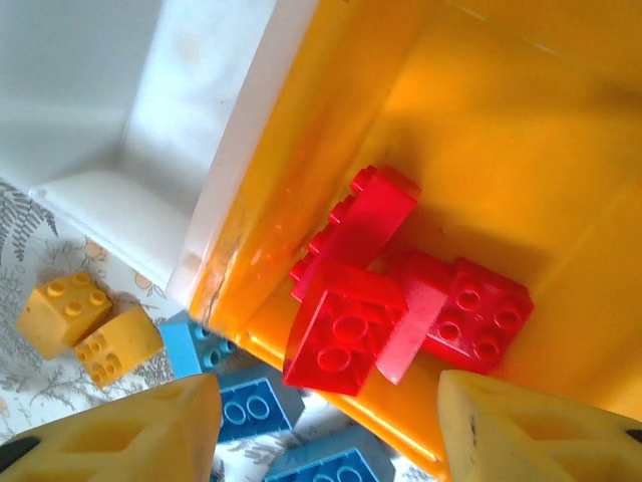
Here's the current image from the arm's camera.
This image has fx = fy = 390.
If a function returns true when its first argument is farther from the camera, does `check(the yellow brick seen at column 65, row 308, the red lego seen at column 351, row 310)` return true?
A) yes
B) no
Answer: A
Suppose something hits the red lego seen at column 351, row 310 on the side next to the yellow brick seen at column 65, row 308. Does the red lego seen at column 351, row 310 move left or right in the image?
A) left
B) right
Answer: B
Consider two claims. First: the red lego seen at column 351, row 310 is farther from the lens than the yellow brick seen at column 65, row 308. Second: the yellow brick seen at column 65, row 308 is farther from the lens than the red lego seen at column 351, row 310. Which one is correct, the second claim or the first claim?
A) the second claim
B) the first claim
Answer: A
Which side of the orange-yellow bin seen at column 505, row 104 would you tap to send it away from the middle of the picture, right or left?
A) left
B) right
Answer: A
Should a hand pushing the yellow brick seen at column 65, row 308 toward the gripper rest on its left side, camera's view?
A) yes
B) no
Answer: A
Which way should the camera pan to bring the orange-yellow bin seen at column 505, row 104 to the middle of the frame: left or right?
A) right
B) left
Answer: A
